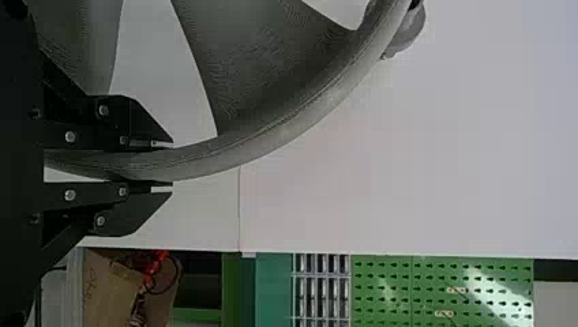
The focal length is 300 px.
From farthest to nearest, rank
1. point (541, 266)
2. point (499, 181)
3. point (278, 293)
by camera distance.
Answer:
point (541, 266) > point (278, 293) > point (499, 181)

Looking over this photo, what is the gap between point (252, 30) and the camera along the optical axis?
0.487 ft

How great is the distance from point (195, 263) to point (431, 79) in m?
1.206

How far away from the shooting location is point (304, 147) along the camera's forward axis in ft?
1.367

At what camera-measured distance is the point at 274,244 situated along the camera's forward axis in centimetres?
41.6

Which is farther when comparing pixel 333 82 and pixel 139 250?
pixel 139 250

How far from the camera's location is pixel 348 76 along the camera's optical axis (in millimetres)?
125

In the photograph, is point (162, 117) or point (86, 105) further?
point (162, 117)

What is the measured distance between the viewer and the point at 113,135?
0.388 feet

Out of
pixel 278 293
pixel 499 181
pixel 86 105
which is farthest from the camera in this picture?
pixel 278 293

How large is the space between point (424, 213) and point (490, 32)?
0.266 metres

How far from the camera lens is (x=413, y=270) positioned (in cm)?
123.0

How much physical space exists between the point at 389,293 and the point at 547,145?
1017mm

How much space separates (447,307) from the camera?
3.982ft

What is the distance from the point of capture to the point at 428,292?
1.222m

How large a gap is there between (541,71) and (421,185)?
0.224 metres

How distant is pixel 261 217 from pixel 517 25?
1.452 feet

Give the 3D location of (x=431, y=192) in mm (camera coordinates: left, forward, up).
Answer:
(-194, 403, -37)

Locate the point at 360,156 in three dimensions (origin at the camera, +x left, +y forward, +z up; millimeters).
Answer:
(-98, 411, 14)

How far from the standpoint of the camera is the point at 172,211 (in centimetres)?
42.9

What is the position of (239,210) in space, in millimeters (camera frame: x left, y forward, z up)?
(73, 422, -63)

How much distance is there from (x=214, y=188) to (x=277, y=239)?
0.115 meters

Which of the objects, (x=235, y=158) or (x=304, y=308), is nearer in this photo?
(x=235, y=158)
